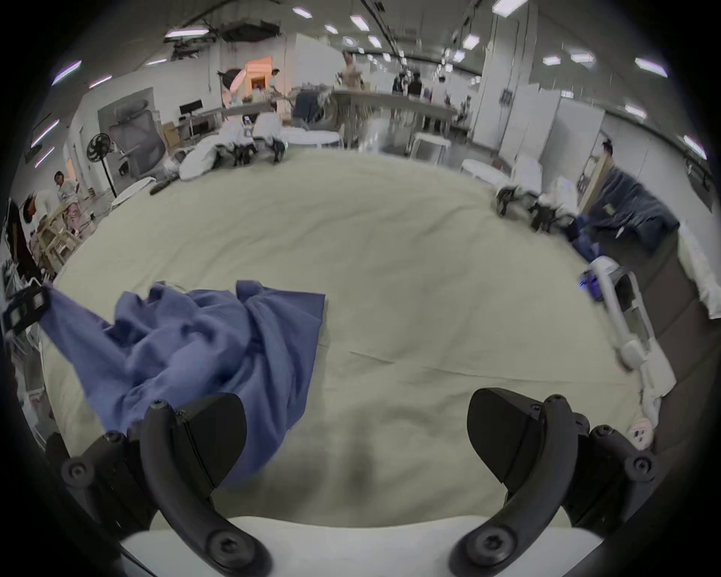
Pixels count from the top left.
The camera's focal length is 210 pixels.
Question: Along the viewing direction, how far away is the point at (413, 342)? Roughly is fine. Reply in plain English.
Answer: The camera is 209 mm from the point at (413, 342).

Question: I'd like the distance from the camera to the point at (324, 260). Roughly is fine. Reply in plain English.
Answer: The point at (324, 260) sits about 272 mm away.

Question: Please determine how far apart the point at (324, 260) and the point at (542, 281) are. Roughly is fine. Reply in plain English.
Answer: Best guess: 362 mm.

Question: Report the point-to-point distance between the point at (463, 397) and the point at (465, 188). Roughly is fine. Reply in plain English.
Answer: 494 mm or so.

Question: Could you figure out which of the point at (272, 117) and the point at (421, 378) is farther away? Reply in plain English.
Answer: The point at (272, 117) is farther.

